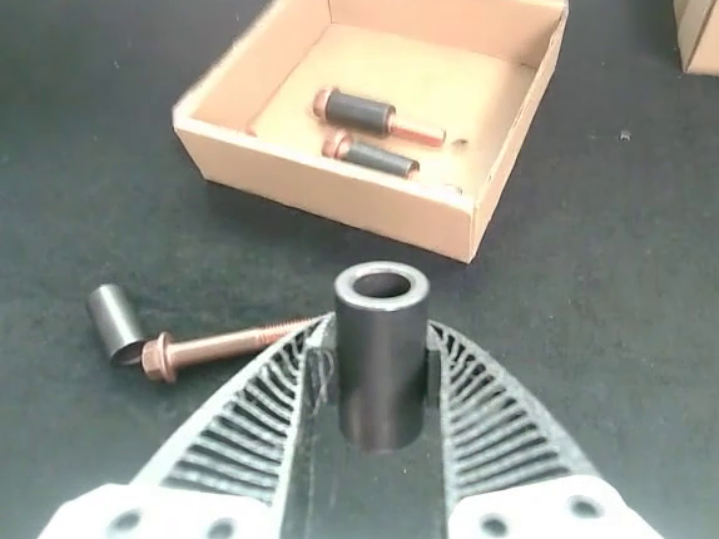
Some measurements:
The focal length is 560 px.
further back: the loose sleeve at (115, 321) or the black sleeve at (380, 352)	loose sleeve
the black sleeve at (380, 352) physical width (mm)	19
the black sleeve at (380, 352) maximum length (mm)	42
